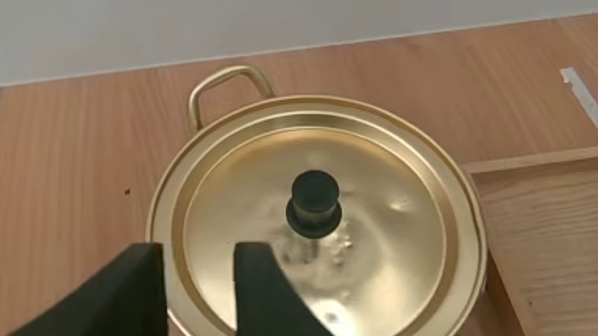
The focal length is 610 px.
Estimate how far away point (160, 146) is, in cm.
43.9
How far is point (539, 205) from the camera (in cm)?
38.6
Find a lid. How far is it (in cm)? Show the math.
Location: (395, 230)
Edge pixels: (155, 195), (481, 287)
Apparent span = sqrt((481 - 155)^2 + (287 - 195)^2) = 339 px
Physical span ≈ 16.8 cm
Distance from the camera = focal length * physical span / apparent span = 610 * 16.8 / 339 = 30.2 cm
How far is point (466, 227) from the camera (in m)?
0.31
